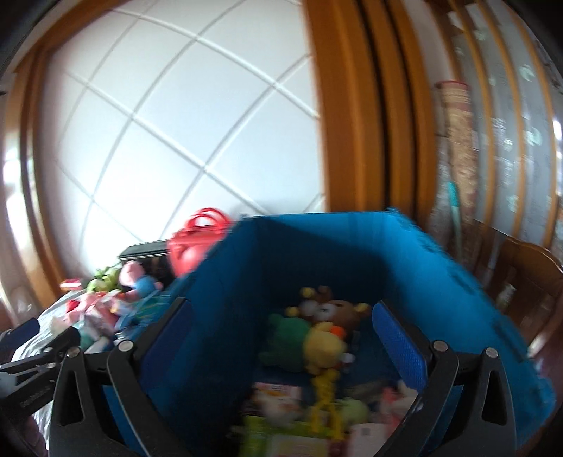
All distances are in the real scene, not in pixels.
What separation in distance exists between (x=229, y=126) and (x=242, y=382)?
802 mm

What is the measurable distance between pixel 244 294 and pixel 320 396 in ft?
0.88

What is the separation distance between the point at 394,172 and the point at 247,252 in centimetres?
60.0

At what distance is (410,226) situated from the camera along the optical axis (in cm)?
38.9

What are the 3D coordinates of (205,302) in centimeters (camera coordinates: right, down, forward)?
(-11.5, 9.7, 30.2)

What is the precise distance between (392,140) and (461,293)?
64.3cm

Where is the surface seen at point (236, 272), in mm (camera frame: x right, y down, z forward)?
(-91, 71, 434)

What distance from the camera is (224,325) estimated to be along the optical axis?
347 millimetres

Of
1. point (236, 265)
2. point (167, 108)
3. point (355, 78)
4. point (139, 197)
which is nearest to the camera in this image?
point (236, 265)

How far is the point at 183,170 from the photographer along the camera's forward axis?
2.462ft

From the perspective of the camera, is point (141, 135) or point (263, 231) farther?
point (141, 135)

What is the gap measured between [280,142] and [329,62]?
368mm

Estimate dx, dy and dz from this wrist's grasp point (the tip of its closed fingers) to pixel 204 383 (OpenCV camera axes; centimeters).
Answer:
(-11.4, 17.7, 12.0)

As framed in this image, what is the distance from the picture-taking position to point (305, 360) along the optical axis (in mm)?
397

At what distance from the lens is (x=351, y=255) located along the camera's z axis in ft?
1.84

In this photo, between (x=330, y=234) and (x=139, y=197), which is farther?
(x=139, y=197)

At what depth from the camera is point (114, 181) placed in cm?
71.2

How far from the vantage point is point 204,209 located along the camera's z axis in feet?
2.29

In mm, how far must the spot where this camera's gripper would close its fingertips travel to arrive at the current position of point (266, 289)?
501

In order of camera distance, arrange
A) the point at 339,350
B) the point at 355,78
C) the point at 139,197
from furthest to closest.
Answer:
the point at 139,197, the point at 355,78, the point at 339,350

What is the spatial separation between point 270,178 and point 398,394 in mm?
774

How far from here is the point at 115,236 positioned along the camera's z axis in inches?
31.41

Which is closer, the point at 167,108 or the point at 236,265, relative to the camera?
the point at 236,265

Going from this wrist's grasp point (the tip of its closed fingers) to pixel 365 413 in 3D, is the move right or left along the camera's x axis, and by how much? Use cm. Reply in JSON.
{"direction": "right", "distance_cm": 13.9}

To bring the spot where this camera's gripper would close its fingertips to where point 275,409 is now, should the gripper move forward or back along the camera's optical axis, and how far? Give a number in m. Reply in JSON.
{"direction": "forward", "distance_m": 0.115}

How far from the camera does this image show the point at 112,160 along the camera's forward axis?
0.68m

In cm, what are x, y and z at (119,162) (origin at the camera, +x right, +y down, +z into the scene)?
(-68.7, -32.0, 68.9)
